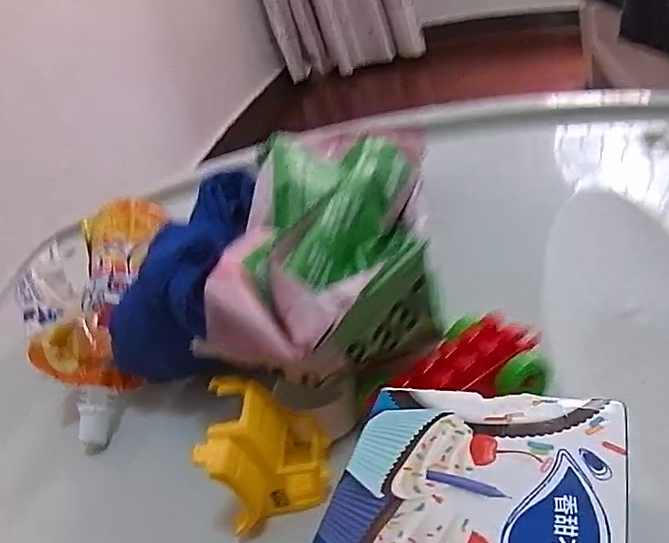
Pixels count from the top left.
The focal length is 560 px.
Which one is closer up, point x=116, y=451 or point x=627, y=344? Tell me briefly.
Should be point x=627, y=344.
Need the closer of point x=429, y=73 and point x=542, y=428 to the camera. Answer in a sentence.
Point x=542, y=428 is in front.
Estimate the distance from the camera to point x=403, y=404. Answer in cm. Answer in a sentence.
I'd estimate 10.5 cm.
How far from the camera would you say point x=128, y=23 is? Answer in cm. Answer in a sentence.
The camera is 112.7 cm from point x=128, y=23.
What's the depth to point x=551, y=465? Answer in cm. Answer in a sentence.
Point x=551, y=465 sits about 8.4 cm away.
